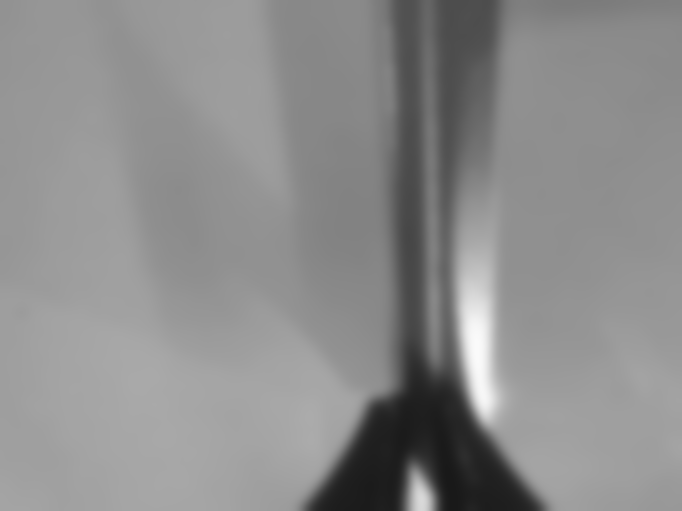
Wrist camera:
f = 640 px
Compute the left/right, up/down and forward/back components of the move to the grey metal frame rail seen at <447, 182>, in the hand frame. Right by 4 millimetres; up by 53 millimetres; forward by 4 millimetres.
